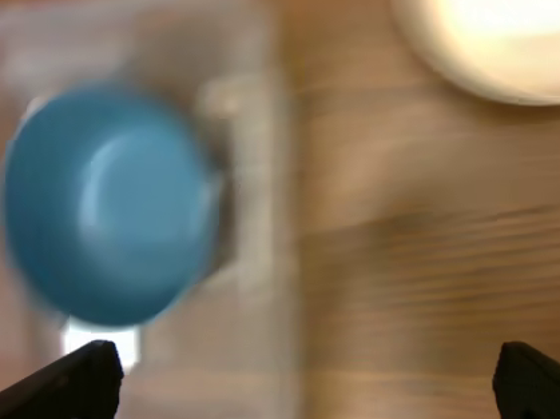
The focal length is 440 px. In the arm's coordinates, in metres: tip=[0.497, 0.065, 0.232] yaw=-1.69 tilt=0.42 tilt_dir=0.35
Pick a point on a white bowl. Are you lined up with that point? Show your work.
White bowl: pixel (540, 36)
Where the gripper would land: (364, 238)
Error right in the image: about 0.117 m
Error up in the image: about 0.143 m
Image right, in the arm's axes = (cos(yaw), sin(yaw)) = (cos(-1.69), sin(-1.69)) = (-0.119, -0.993)
Image up, in the arm's axes = (-sin(yaw), cos(yaw)) = (0.993, -0.119)
Move = error right * image right + error up * image up = 0.117 * (-0.119, -0.993) + 0.143 * (0.993, -0.119) = (0.128, -0.133) m
New position = tip + move = (0.497, 0.065) + (0.128, -0.133) = (0.625, -0.068) m
Distance to move = sqrt(0.128^2 + (-0.133)^2) = 0.185 m
Lined up (within 0.02 m)? 0.185 >= 0.02, so no
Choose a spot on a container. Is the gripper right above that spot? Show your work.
Container: pixel (169, 35)
Where the gripper would land: (364, 238)
Error right in the image: about -0.161 m
Error up in the image: about 0.162 m
Image right, in the arm's axes = (cos(yaw), sin(yaw)) = (cos(-1.69), sin(-1.69)) = (-0.119, -0.993)
Image up, in the arm's axes = (-sin(yaw), cos(yaw)) = (0.993, -0.119)
Move = error right * image right + error up * image up = -0.161 * (-0.119, -0.993) + 0.162 * (0.993, -0.119) = (0.180, 0.141) m
New position = tip + move = (0.497, 0.065) + (0.180, 0.141) = (0.677, 0.206) m
Distance to move = sqrt(0.180^2 + 0.141^2) = 0.229 m
Lined up (within 0.02 m)? 0.229 >= 0.02, so no
